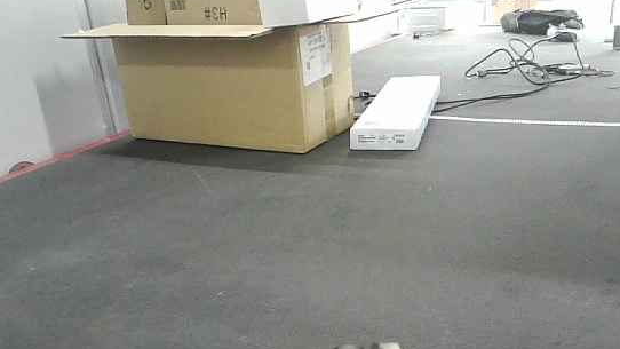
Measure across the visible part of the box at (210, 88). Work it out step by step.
Real size ≈ 50.7 cm
Edges: (123, 89), (353, 88)
Apparent size = √((353 − 123)² + (89 − 88)²) = 230 px
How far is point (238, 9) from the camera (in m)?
1.104
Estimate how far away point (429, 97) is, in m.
1.354
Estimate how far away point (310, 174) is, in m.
1.042
